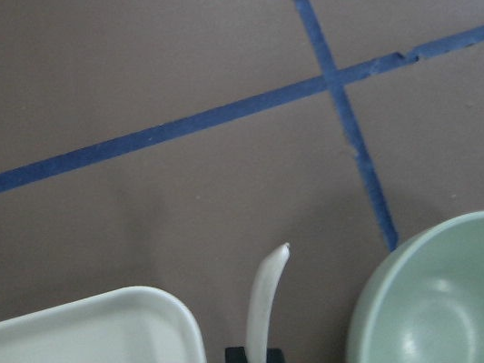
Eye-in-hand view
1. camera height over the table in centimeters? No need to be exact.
23 cm
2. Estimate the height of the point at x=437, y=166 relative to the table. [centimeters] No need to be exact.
0 cm
